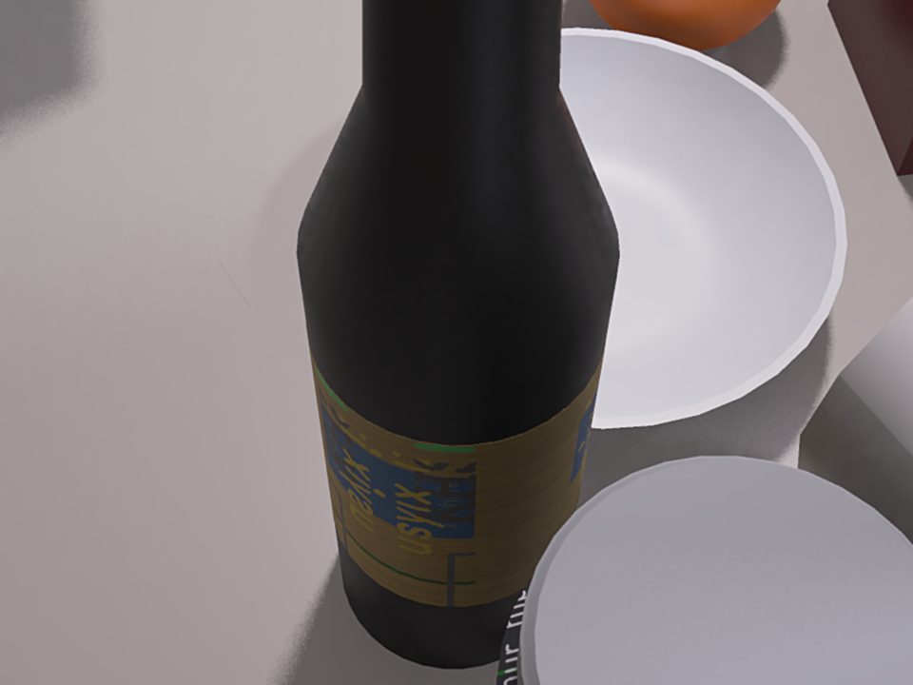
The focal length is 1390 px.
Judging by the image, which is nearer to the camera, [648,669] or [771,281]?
[648,669]

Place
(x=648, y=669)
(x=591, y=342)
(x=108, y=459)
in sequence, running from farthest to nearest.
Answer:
(x=108, y=459), (x=591, y=342), (x=648, y=669)

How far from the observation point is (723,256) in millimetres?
423

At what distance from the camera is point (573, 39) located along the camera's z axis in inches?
17.36

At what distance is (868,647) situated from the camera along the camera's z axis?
7.85 inches

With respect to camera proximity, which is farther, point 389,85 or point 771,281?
point 771,281

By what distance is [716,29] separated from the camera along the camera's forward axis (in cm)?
44.6

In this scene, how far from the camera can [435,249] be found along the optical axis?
8.87 inches

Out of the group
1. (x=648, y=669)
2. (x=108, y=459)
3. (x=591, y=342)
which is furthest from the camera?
(x=108, y=459)

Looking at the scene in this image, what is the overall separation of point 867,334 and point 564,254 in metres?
0.209

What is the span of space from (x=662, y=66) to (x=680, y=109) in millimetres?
15

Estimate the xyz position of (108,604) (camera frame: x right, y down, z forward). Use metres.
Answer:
(-0.091, 0.069, 0.364)

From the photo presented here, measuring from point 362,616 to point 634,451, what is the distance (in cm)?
9.2

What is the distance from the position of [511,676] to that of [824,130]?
0.296m

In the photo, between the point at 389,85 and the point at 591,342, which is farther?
the point at 591,342

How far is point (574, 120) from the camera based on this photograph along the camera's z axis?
0.447 metres

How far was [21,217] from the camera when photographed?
0.437 m

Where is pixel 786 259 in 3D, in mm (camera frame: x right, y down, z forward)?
(97, -25, 409)

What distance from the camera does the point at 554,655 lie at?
198 mm

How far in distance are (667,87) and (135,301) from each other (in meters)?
0.179

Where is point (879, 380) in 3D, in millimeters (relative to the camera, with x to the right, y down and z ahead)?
(80, 7, 263)

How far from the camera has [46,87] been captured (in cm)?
46.8

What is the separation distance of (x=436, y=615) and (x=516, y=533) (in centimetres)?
4.2
